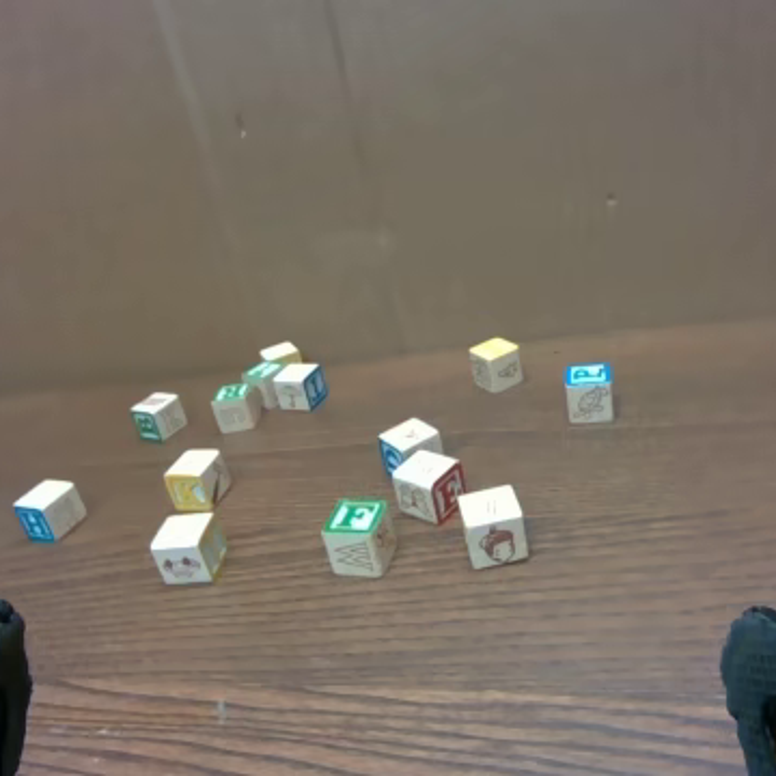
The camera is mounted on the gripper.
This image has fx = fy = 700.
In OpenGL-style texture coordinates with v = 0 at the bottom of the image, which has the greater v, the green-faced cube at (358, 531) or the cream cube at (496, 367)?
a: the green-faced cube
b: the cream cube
b
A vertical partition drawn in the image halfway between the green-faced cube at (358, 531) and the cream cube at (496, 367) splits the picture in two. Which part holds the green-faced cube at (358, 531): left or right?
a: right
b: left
b
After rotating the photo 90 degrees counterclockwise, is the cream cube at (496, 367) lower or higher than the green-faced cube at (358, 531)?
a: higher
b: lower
a
